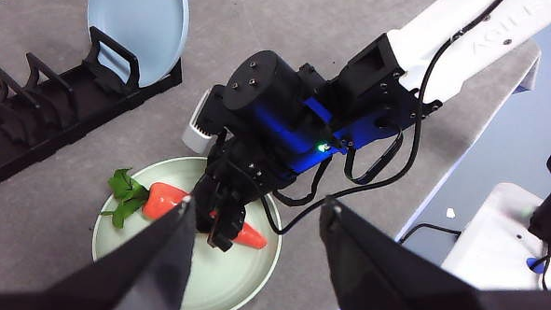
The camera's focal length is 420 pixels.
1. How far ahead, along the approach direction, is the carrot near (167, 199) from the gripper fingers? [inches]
Measured along the approach axis, the fingertips are short of the carrot near (167, 199) by 13 inches.
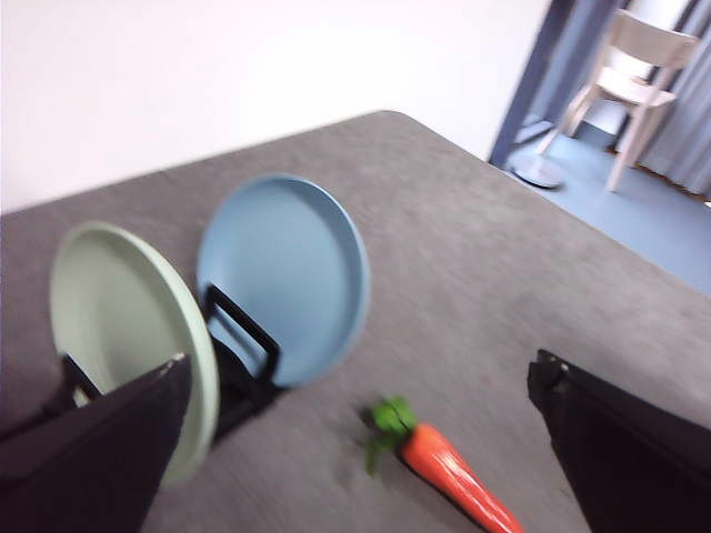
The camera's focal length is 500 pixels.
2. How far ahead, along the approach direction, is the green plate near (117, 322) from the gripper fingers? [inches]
Measured along the approach axis, the fingertips are short of the green plate near (117, 322) by 11 inches.
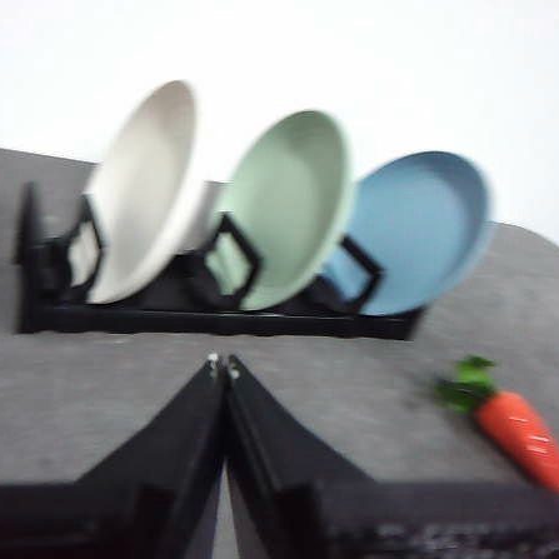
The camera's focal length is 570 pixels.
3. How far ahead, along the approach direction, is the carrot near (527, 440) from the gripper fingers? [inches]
Measured along the approach axis, the fingertips are short of the carrot near (527, 440) by 11 inches.
